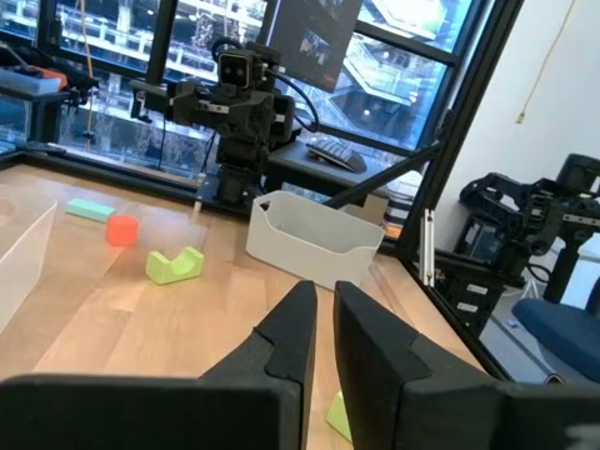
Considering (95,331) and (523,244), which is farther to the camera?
(523,244)

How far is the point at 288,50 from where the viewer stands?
3.586 ft

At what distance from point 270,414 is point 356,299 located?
0.188 ft

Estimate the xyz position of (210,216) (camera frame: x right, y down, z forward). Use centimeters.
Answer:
(-16.1, -1.5, 72.4)

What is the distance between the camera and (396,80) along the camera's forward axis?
356.4 centimetres

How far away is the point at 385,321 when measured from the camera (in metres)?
0.078

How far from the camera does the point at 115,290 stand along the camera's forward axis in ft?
1.412

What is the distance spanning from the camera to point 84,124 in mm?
2771

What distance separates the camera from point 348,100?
3.576 m

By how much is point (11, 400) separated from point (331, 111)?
371.1 cm

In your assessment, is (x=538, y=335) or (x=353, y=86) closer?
(x=538, y=335)

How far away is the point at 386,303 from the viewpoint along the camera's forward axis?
0.614m

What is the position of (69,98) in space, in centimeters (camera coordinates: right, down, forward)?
(-117.1, -64.4, 200.3)

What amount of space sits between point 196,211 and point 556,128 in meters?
3.241

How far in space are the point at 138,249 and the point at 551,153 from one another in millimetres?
3427

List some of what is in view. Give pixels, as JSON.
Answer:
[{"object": "clear tub", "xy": [314, 235]}]

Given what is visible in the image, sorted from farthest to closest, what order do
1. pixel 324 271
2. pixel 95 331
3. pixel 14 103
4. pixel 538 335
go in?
pixel 14 103, pixel 538 335, pixel 324 271, pixel 95 331

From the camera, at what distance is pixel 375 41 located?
135.34 inches
